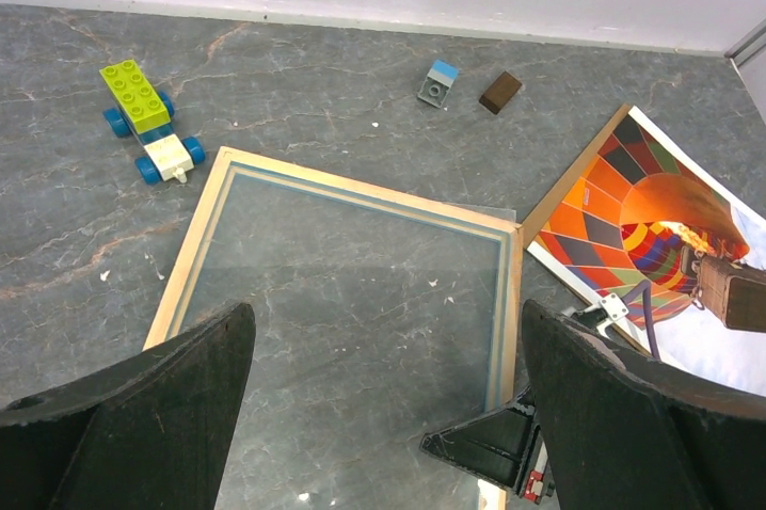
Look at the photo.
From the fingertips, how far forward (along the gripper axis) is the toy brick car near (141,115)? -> about 28.0 cm
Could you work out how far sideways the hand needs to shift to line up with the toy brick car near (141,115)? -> left 22.2 cm
